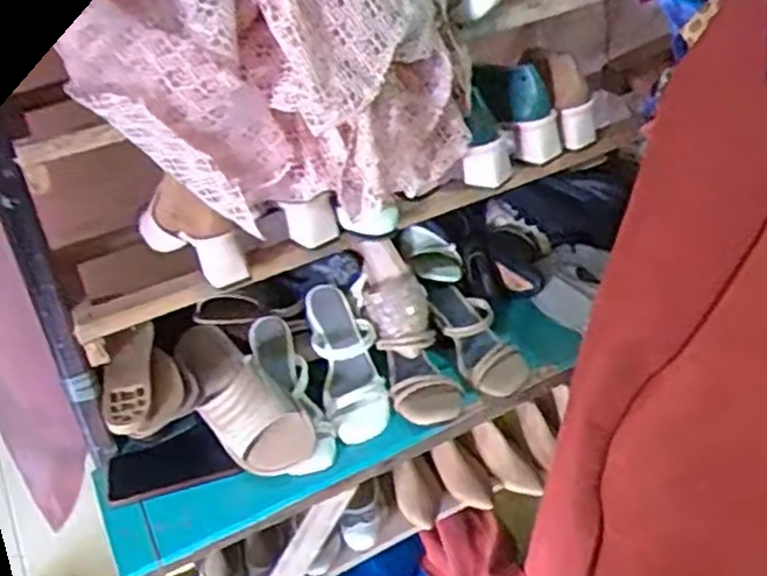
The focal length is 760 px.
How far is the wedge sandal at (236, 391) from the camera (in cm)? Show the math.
Edge pixels: (181, 336), (296, 464)
Real span ≈ 22.4 cm
Span in the image = √((296 - 181)² + (464 - 336)²) = 172 px
Depth = focal length · real span / span in the image = 760 · 22.4 / 172 = 99.0 cm
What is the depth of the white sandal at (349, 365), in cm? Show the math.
Edge pixels: (330, 285), (365, 443)
Real span ≈ 22.2 cm
Span in the image = √((365 - 330)² + (443 - 285)²) = 162 px
Depth = focal length · real span / span in the image = 760 · 22.2 / 162 = 104.1 cm
